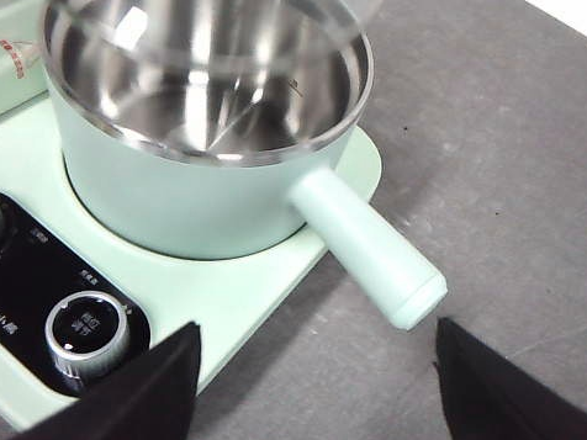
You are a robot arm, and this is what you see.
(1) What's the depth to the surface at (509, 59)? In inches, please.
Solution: About 21.9 in
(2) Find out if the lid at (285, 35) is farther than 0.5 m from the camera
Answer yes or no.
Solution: No
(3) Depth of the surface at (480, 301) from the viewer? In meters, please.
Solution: About 0.384 m
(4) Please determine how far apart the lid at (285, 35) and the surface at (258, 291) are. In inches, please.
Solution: About 5.6 in
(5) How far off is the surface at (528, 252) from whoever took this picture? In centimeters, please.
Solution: About 41.7 cm
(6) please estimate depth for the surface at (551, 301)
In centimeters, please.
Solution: About 39.5 cm
